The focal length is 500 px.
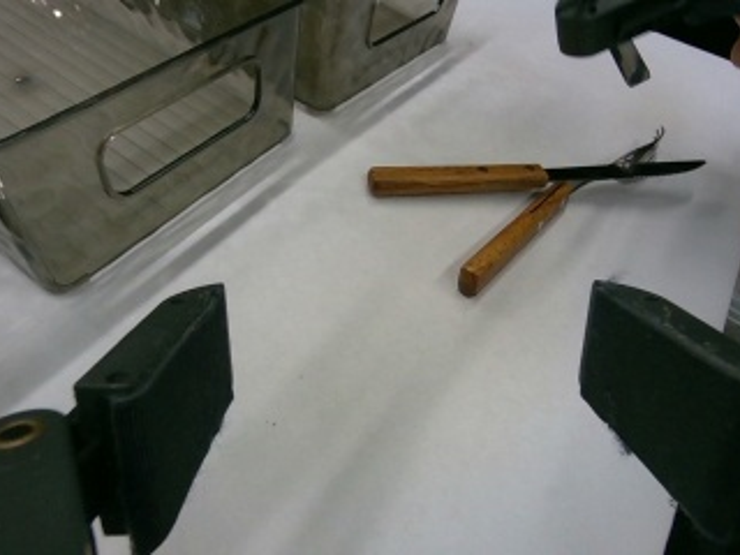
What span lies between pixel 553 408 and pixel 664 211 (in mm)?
162

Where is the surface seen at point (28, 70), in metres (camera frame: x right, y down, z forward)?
(-0.191, -0.116, 0.277)

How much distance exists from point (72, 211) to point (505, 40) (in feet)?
1.113

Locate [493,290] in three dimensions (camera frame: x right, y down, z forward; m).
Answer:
(0.059, 0.006, 0.240)

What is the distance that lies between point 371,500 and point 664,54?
1.439 feet

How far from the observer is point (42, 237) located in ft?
0.580

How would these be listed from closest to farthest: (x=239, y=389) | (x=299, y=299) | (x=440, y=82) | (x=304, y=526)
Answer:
(x=304, y=526), (x=239, y=389), (x=299, y=299), (x=440, y=82)

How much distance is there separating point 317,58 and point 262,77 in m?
0.053

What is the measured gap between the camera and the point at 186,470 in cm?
7.8

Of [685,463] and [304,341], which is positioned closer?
[685,463]

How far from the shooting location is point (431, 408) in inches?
7.85

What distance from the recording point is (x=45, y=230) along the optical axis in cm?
17.6

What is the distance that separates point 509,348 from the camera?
22.2 cm

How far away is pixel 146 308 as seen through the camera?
0.672 feet

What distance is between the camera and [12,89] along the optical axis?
26.6 centimetres

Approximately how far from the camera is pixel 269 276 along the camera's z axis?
0.737 ft

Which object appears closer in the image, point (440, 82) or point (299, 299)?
point (299, 299)

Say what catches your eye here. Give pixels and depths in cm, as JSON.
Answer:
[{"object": "fork", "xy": [523, 232], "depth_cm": 24.6}, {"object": "knife", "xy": [523, 176], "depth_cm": 27.0}]
